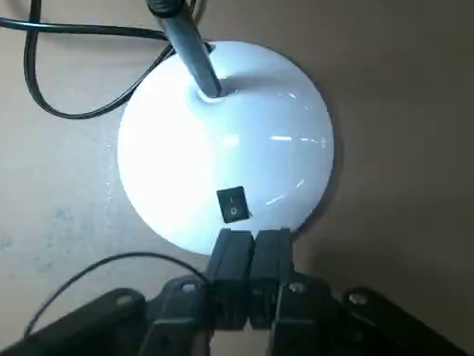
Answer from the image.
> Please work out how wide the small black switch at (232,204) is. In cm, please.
1.6 centimeters
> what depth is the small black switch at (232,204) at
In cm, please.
21.1 centimeters
